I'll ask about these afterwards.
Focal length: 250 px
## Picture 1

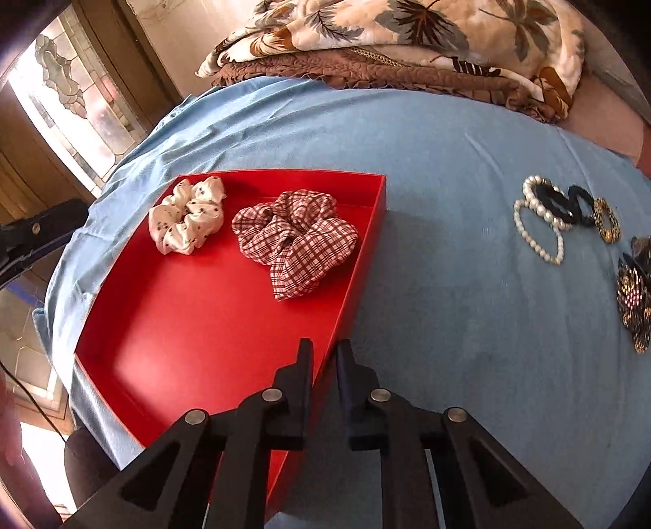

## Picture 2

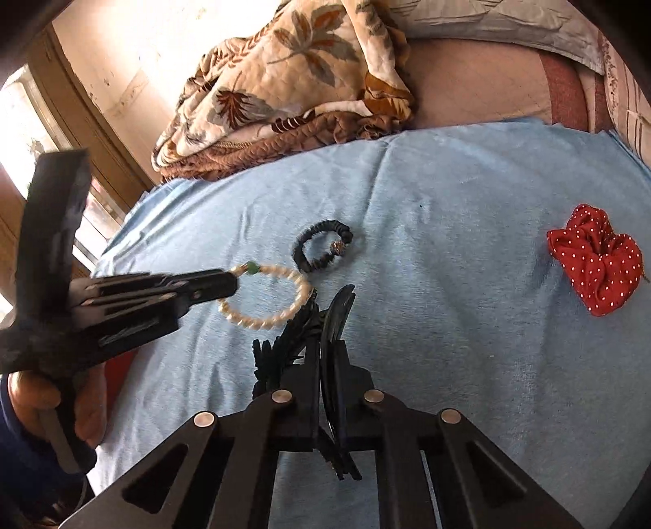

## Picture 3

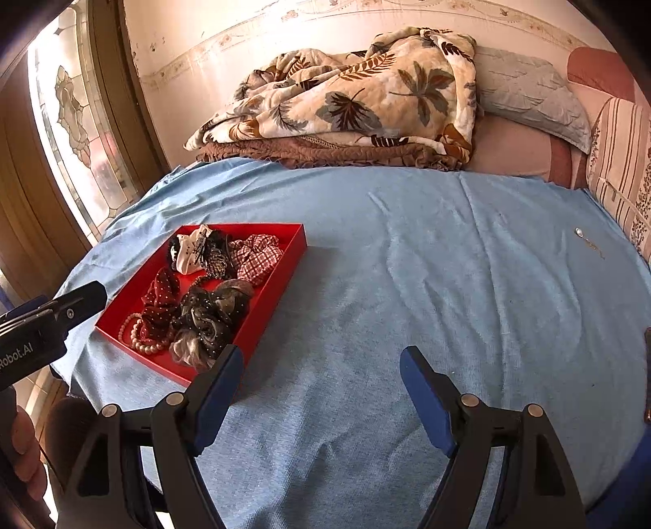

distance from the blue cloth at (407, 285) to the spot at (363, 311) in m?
0.062
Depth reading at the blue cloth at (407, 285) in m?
0.270
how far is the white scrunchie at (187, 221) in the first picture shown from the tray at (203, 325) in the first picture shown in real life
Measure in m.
0.094
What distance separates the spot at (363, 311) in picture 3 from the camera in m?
0.254
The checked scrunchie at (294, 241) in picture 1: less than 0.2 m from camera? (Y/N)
Y
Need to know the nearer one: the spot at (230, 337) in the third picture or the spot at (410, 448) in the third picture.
spot at (410, 448) in the third picture
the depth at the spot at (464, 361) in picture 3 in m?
0.192
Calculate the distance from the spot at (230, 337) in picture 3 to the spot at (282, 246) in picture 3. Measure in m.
0.171
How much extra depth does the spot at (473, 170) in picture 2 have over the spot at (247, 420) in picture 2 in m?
0.143
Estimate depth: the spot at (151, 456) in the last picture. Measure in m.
0.154
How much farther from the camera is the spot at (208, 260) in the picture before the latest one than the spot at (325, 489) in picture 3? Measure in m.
0.162
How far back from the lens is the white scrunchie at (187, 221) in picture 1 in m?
0.194
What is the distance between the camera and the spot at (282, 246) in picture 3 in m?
0.339
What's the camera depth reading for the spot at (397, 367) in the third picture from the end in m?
0.132
